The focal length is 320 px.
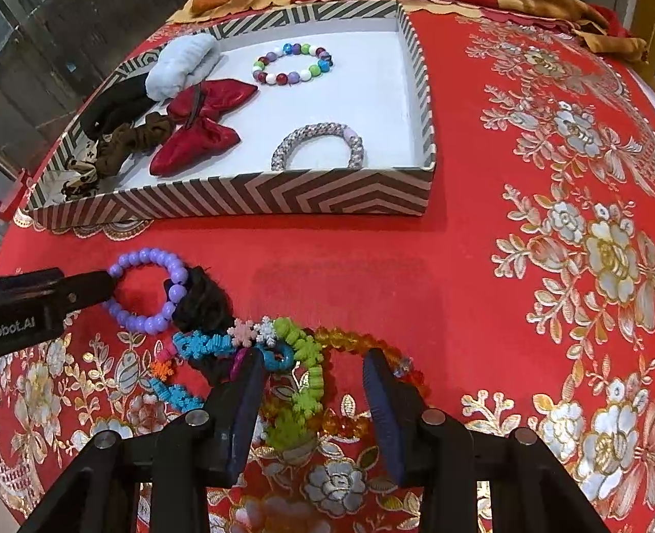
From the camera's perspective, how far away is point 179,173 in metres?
0.20

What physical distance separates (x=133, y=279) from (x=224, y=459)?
148 millimetres

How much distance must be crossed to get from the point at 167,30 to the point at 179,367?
54.6cm

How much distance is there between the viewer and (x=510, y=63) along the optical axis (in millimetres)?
210

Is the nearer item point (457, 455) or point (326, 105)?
point (457, 455)

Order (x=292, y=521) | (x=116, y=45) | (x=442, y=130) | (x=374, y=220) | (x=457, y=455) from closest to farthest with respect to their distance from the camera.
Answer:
1. (x=457, y=455)
2. (x=292, y=521)
3. (x=374, y=220)
4. (x=442, y=130)
5. (x=116, y=45)

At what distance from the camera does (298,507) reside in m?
0.11

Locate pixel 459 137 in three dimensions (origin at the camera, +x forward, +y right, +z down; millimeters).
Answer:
(177, 85, -83)

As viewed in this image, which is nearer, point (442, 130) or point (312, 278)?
point (312, 278)

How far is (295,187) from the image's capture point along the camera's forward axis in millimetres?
141

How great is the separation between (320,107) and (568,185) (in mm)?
174

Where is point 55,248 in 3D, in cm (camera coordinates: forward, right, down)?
(20.2, -24.0, -1.8)

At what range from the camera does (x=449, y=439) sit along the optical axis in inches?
2.62

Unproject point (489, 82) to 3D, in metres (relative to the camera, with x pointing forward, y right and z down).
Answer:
(0.200, 0.133, -0.149)

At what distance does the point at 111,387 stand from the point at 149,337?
4.2 cm

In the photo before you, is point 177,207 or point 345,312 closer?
point 345,312

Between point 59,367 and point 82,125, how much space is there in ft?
0.75

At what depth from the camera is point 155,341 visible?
15.1 cm

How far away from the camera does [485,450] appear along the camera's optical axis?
0.07 meters

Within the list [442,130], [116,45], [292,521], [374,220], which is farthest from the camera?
[116,45]

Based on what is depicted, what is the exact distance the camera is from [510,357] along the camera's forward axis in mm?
122

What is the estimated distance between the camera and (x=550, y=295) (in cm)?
12.9

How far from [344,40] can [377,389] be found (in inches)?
11.36
